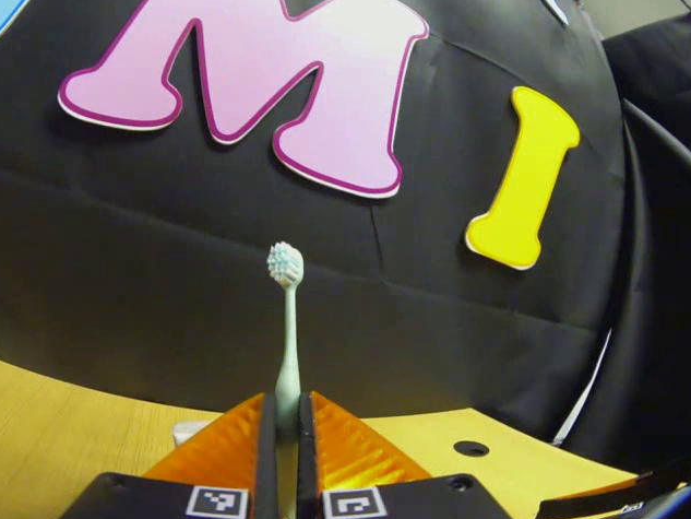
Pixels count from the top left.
Operator: Find the depth of point x=237, y=237. A rough figure will do.
Robot: approx. 32 centimetres
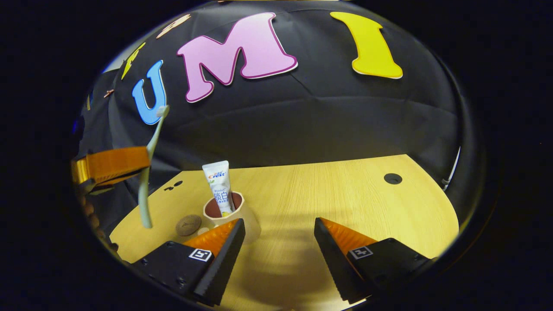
Operator: Find the depth of the white toothpaste tube at x=220, y=185. A rough figure will do.
Robot: approx. 19 centimetres
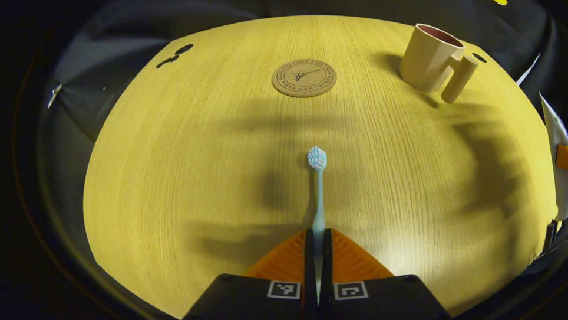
Operator: Find the depth of point x=375, y=264. A rough figure will do.
Robot: approx. 8 centimetres
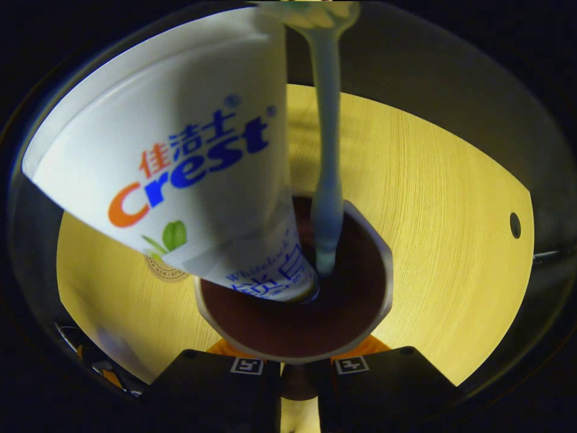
Operator: Find the depth of the coaster at x=164, y=270. A rough figure will do.
Robot: approx. 19 centimetres
